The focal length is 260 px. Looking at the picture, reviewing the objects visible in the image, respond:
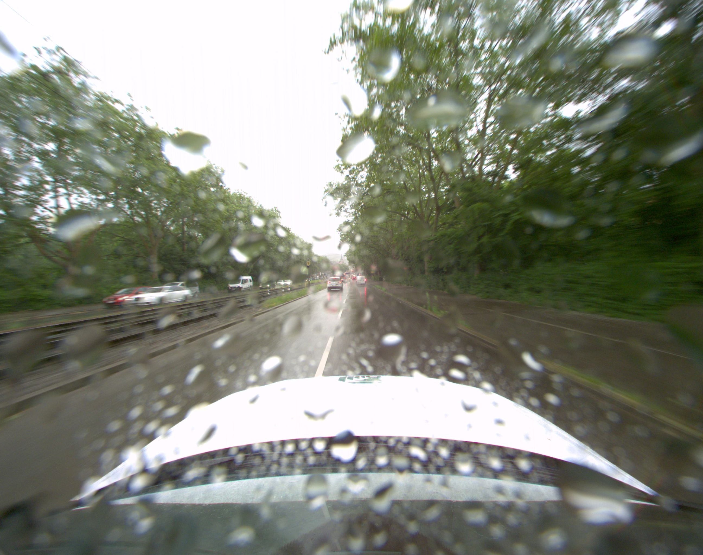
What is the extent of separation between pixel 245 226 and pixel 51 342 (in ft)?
163

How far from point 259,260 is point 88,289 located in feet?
164

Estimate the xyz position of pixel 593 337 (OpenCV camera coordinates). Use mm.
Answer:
(4878, 1253, 5414)

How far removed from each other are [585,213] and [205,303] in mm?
20674

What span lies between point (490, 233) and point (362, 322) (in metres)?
8.52

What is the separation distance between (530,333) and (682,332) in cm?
267

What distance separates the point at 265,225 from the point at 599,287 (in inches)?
2132

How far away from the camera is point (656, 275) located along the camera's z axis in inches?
252

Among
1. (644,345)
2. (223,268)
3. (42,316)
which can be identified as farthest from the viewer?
(223,268)

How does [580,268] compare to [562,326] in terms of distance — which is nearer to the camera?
[562,326]

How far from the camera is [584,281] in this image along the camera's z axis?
852cm

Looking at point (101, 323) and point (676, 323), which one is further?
point (101, 323)

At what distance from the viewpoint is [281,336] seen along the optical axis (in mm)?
6822

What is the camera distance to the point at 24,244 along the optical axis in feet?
76.7

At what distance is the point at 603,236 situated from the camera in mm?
8172

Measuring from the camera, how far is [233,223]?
168ft

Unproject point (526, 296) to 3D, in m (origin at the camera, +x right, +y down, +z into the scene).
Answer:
(7.37, 0.88, 11.37)

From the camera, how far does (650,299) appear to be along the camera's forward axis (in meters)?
6.73

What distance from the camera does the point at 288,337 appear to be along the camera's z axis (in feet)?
22.2

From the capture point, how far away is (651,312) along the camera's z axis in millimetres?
6628

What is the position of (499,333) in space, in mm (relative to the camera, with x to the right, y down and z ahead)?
(3433, 1375, 6328)

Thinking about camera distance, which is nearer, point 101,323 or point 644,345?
point 644,345

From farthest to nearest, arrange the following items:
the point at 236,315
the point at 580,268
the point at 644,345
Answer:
the point at 236,315 → the point at 580,268 → the point at 644,345
